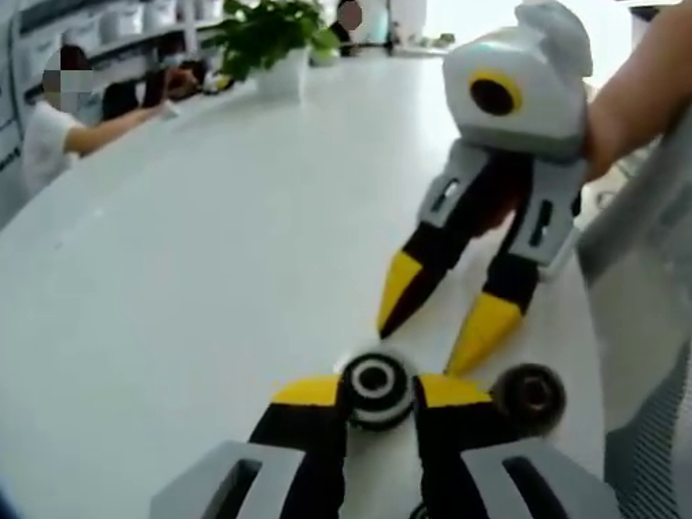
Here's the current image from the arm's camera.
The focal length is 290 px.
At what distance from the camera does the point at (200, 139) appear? 485 mm
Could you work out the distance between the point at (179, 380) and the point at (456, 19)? 5204 mm
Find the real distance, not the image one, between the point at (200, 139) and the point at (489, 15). 4977 mm
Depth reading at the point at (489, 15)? 2964 mm
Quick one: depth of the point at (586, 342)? 141 mm
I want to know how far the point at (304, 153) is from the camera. 372 mm
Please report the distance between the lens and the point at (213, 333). 176 mm
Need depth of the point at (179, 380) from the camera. 150 mm
